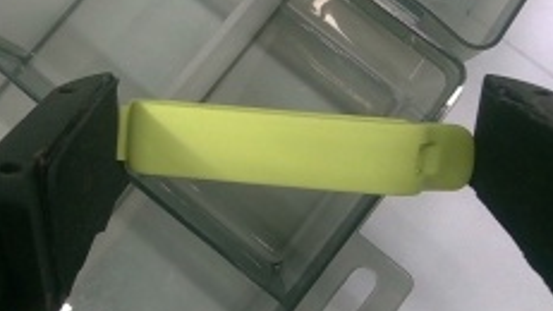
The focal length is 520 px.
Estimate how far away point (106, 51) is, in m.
0.154
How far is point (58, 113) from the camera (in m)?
0.078
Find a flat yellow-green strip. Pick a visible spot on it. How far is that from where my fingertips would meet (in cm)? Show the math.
Where the fingertips would meet: at (296, 125), depth ≈ 11.2 cm
Flat yellow-green strip: at (288, 147), depth ≈ 8.8 cm
Forward = object depth - fingertip depth = 8.8 - 11.2 = -2.4 cm
Right of the fingertips ≈ -0.3 cm
Down from the fingertips ≈ 0.2 cm
Total distance = √(forward² + right² + down²) = √((-2.4)² + (-0.3)² + 0.2²) = 2.4 cm
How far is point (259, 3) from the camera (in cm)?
12.6
